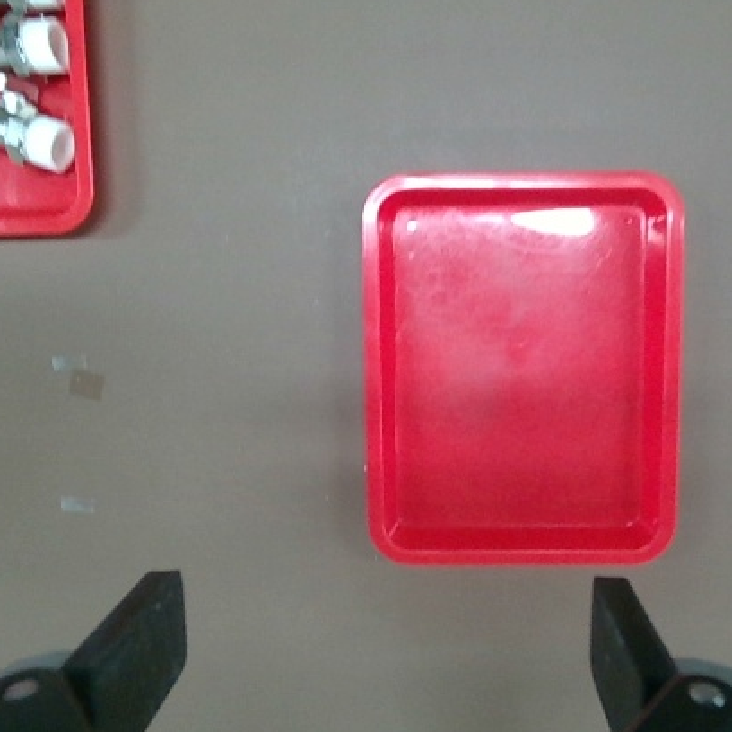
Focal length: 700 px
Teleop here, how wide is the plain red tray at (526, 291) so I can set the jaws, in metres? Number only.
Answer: 0.263
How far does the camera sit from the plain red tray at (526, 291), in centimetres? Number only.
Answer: 60.5
